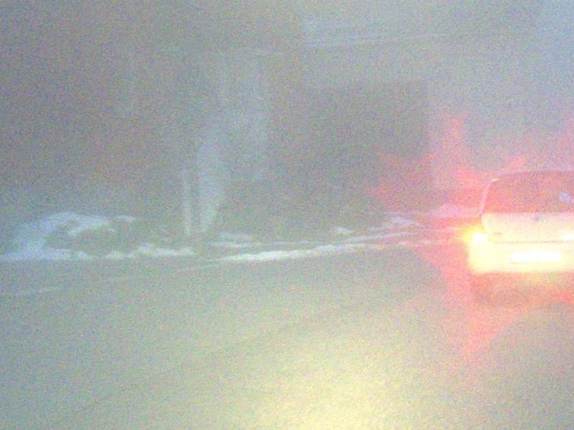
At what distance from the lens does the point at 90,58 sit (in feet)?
115

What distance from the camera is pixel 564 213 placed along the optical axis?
2112 cm

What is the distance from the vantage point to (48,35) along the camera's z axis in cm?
3507

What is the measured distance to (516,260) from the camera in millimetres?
21124

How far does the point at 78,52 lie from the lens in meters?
35.0

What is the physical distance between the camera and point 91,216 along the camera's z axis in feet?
99.7

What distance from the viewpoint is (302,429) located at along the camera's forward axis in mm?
11996

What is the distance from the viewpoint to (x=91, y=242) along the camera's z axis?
30167 mm
